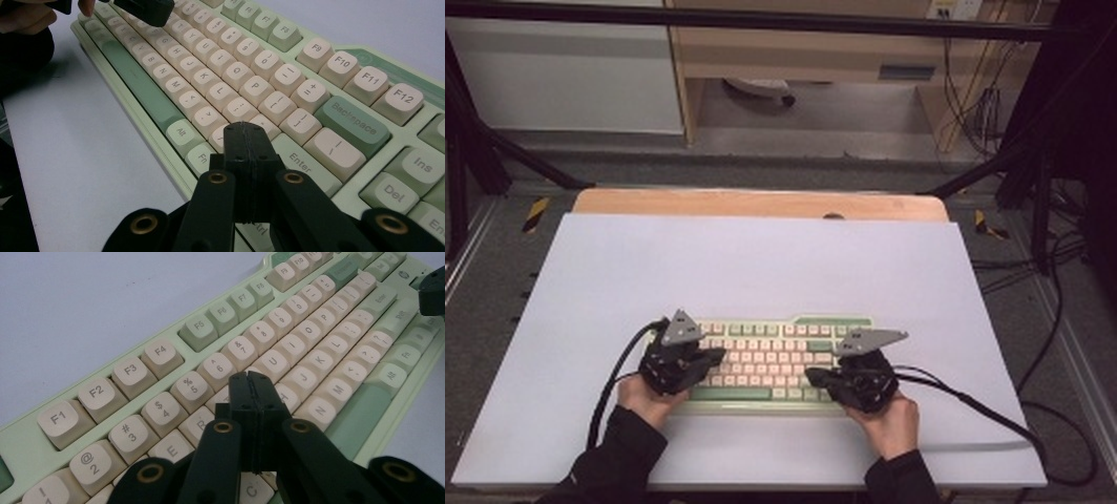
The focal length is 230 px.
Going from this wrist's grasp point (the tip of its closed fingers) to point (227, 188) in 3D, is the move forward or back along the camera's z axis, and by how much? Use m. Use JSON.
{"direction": "back", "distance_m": 0.050}

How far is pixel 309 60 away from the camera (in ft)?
0.501

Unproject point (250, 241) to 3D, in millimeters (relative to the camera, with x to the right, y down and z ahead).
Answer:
(13, 53, 105)

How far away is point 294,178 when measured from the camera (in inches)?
2.63

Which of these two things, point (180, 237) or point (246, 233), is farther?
point (246, 233)

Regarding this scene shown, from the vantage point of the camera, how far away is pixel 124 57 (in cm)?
19.2

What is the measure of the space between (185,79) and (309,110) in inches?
3.63

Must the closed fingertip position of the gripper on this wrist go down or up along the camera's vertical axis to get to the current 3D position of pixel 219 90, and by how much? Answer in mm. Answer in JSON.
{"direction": "up", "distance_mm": 30}

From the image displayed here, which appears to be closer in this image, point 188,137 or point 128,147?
point 188,137

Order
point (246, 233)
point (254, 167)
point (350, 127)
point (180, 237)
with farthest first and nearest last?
point (350, 127) > point (246, 233) > point (254, 167) > point (180, 237)

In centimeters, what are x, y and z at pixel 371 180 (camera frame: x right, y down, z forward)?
(7.6, 2.8, 11.6)

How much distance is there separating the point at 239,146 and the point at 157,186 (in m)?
0.096

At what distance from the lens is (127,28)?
213 millimetres

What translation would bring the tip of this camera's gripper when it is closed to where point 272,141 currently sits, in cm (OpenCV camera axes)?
(2.0, 0.3, 1.8)

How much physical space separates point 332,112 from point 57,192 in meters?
0.197

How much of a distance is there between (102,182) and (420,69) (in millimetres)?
250

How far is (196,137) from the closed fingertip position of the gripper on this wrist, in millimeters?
38

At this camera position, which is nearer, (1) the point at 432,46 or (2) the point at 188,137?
(2) the point at 188,137

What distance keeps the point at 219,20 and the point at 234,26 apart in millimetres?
14

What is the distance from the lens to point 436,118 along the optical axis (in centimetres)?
12.2

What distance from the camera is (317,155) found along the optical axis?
0.406ft

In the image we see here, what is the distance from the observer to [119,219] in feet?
0.486

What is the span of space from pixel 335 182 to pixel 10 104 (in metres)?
0.296

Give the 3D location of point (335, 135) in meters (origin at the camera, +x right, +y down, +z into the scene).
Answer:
(0.062, 0.005, 0.124)

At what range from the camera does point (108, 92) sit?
212 mm

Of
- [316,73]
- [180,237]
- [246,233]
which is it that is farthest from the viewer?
[316,73]

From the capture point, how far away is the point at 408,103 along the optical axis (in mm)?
121
